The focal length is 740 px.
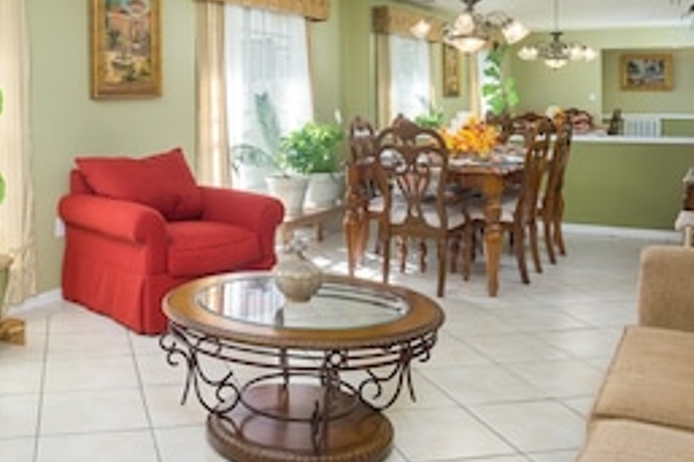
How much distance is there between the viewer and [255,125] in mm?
6329

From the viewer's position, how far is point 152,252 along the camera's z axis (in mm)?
3712

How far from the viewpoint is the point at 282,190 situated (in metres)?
6.32

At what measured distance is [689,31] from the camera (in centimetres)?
1328

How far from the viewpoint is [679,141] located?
681 cm

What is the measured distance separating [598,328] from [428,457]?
1964 millimetres

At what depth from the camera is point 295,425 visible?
2.70 meters

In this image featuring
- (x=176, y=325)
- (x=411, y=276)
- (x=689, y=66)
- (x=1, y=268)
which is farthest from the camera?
(x=689, y=66)

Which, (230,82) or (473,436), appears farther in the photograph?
(230,82)

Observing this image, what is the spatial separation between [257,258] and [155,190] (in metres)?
0.73

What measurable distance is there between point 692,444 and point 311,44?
5753mm

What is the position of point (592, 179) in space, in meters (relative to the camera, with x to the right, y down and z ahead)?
(2.13, -0.52, 7.18)

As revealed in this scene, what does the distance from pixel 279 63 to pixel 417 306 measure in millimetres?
4363

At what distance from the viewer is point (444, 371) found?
350cm

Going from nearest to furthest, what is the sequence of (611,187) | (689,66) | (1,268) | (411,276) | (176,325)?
(176,325)
(1,268)
(411,276)
(611,187)
(689,66)

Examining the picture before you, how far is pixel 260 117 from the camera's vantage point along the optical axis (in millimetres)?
6248

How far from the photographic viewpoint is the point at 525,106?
47.0 feet

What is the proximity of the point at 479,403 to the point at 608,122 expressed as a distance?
1084cm

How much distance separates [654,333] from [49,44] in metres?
3.42

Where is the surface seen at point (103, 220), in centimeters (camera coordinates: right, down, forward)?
(-132, -6, 384)

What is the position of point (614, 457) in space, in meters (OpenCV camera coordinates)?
(0.52, 0.44, 1.69)

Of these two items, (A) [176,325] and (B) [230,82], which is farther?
(B) [230,82]

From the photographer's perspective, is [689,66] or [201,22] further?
[689,66]
